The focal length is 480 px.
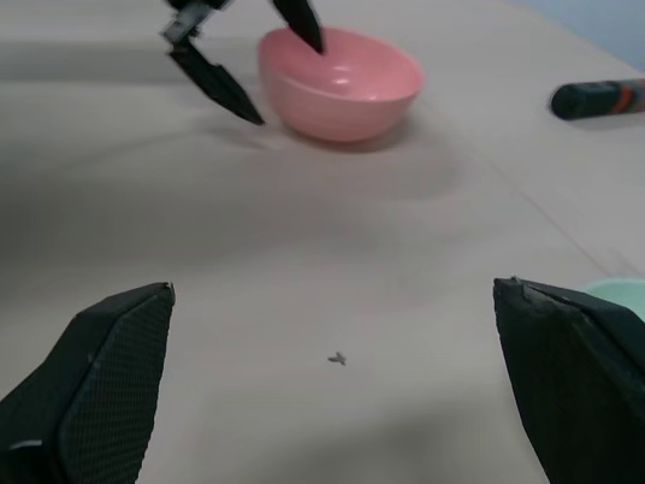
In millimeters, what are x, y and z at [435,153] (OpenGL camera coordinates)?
(94, 74, -407)

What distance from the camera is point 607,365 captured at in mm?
67

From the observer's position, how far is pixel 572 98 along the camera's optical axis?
495 millimetres

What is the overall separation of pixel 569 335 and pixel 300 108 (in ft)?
0.972

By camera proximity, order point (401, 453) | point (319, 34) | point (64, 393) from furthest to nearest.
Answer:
1. point (319, 34)
2. point (401, 453)
3. point (64, 393)

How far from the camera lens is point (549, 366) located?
8.0 cm

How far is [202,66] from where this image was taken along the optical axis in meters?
0.323

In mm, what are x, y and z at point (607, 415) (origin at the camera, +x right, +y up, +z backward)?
(39, -24, -67)

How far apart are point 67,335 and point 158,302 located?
0.071 ft

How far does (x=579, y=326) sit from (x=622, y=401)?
0.041ft

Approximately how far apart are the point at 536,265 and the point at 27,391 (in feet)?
1.067

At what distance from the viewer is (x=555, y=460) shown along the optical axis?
0.077 meters

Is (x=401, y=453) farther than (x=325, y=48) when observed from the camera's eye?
No

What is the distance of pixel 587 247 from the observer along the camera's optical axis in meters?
0.356

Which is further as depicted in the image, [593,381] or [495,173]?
[495,173]

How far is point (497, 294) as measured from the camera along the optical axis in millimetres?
103

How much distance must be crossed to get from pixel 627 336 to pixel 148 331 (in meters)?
0.077

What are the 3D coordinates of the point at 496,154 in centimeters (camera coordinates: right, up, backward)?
(15.3, 7.7, -42.8)

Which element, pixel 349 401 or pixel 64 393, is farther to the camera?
pixel 349 401

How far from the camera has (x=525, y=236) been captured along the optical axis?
351mm

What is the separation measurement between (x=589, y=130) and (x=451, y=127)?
0.565ft

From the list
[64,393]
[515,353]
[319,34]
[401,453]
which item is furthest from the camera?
[319,34]

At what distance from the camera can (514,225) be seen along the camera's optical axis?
0.358m
